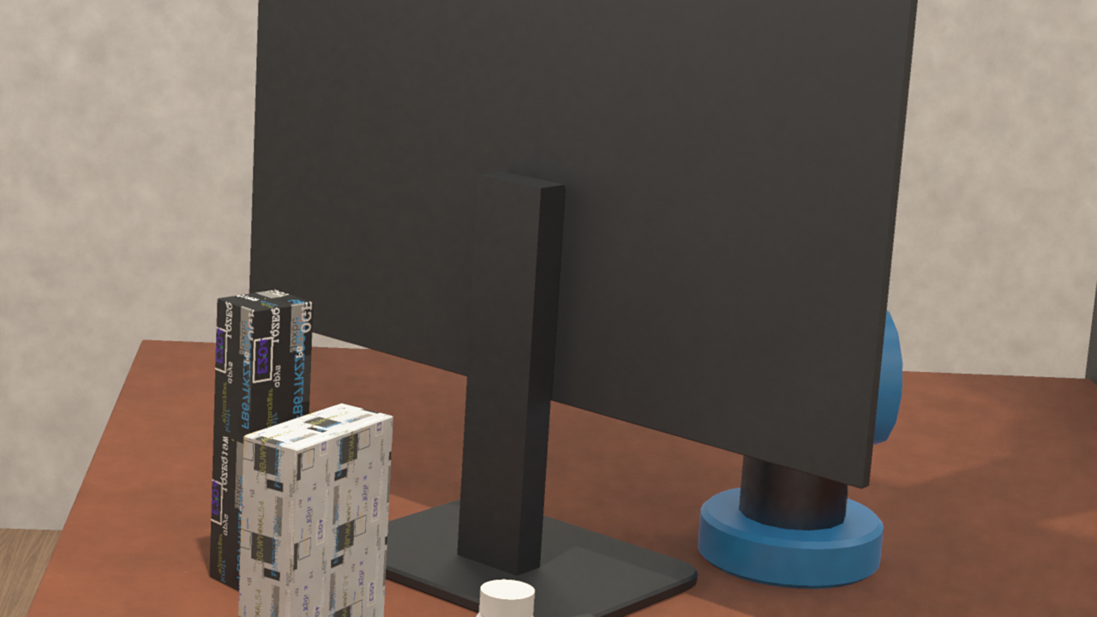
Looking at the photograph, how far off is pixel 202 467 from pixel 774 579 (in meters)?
0.473

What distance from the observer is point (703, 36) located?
1.378 metres

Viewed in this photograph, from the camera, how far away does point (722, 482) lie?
1774 mm

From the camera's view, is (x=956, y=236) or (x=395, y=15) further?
(x=956, y=236)

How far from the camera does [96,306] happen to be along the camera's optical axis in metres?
3.624

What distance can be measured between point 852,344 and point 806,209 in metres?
0.087

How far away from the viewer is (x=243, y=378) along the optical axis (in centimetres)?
144.0

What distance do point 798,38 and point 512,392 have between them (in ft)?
1.049

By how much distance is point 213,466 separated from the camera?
1476 millimetres

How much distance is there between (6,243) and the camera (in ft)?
11.771

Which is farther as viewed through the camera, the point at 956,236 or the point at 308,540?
the point at 956,236

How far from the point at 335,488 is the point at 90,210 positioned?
2.432 meters

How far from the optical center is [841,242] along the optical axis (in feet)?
4.378

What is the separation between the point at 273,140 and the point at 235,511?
0.313m

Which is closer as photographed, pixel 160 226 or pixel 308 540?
pixel 308 540

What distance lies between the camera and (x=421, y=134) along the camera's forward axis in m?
1.543

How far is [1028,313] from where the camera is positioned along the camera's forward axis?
3.752 meters

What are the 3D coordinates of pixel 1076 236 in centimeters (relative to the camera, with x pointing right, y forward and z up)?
(89.5, 372.7, 12.3)

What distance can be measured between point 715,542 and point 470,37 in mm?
398

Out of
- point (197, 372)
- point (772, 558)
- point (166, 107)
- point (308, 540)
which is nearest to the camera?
point (308, 540)

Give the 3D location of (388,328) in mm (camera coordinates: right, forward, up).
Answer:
(-115, 1590, -15)

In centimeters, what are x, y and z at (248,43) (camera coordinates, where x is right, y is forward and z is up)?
(-48.2, 354.2, 42.7)

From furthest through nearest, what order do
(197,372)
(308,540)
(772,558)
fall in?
(197,372)
(772,558)
(308,540)
